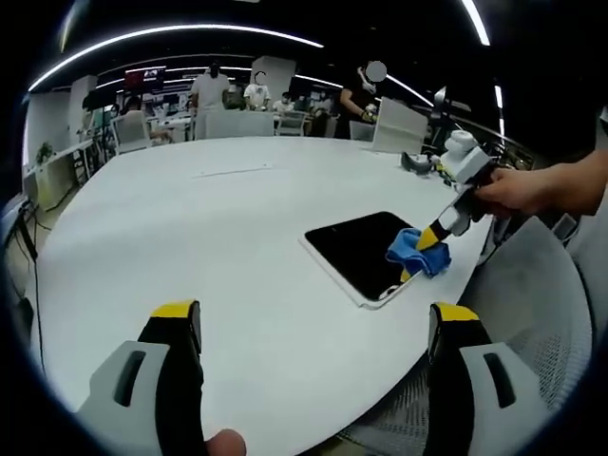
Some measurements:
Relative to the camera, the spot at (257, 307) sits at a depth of 20.6 centimeters.
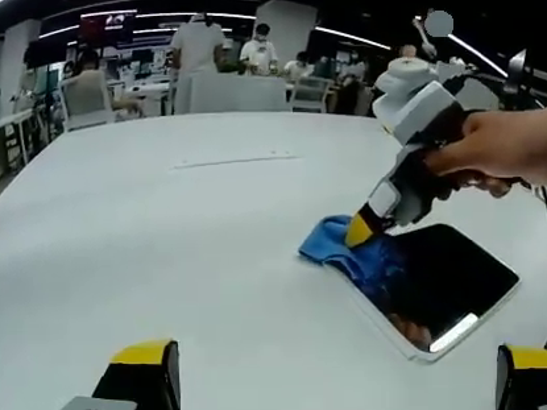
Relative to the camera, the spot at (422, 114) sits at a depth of 20.3 centimeters.
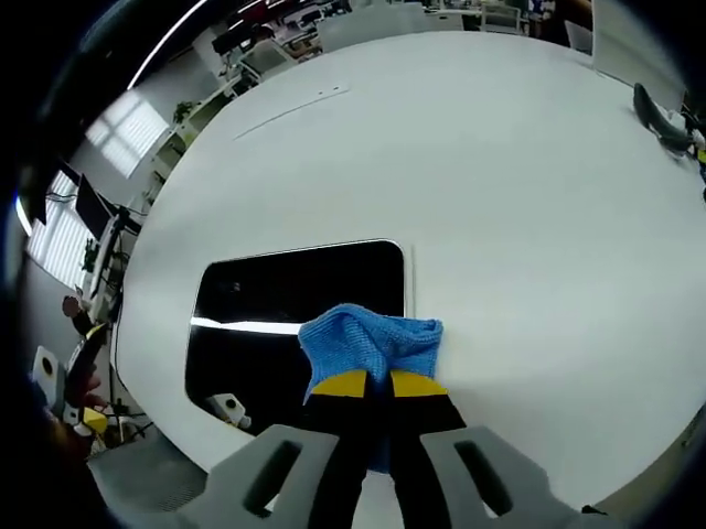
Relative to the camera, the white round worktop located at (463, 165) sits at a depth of 18.1 centimeters.
